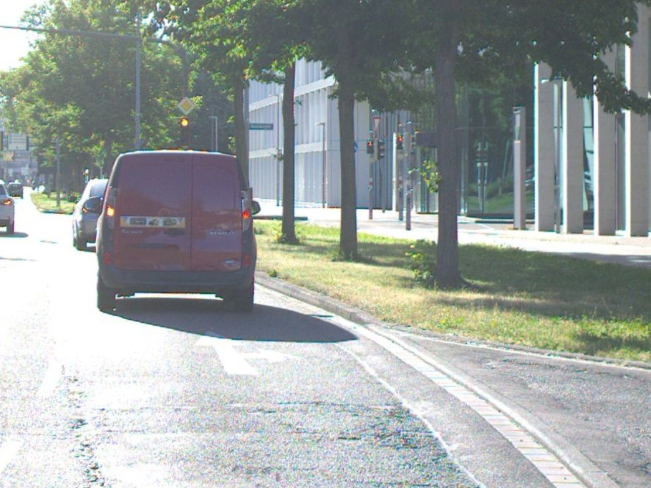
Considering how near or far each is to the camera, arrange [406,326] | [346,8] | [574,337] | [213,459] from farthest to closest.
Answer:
[346,8] → [406,326] → [574,337] → [213,459]

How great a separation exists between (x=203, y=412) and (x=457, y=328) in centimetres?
784

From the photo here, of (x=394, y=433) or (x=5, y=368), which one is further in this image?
(x=5, y=368)

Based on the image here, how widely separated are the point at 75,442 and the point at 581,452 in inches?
114

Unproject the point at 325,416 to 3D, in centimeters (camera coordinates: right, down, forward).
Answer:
(0, 110, 1576)

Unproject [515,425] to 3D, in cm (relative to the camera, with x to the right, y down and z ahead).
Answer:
(120, 114, 1553)

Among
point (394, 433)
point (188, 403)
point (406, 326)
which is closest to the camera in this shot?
point (394, 433)

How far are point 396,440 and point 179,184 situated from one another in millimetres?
11910

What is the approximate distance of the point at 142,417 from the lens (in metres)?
15.7

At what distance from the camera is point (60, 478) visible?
12.6 m

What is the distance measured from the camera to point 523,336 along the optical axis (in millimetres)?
22598

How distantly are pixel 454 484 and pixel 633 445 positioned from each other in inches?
82.4

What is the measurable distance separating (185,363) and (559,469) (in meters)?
6.95

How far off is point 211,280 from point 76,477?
1371 centimetres

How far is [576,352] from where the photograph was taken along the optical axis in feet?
68.3

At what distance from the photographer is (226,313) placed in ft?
87.8

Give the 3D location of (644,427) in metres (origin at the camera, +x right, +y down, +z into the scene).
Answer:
(2.01, 1.15, 15.56)

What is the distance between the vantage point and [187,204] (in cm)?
2635

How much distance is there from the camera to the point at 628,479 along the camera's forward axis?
507 inches

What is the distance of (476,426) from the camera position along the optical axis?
15482mm

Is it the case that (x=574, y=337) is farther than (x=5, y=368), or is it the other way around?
(x=574, y=337)

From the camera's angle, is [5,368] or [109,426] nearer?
[109,426]

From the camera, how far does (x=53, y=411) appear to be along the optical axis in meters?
15.9
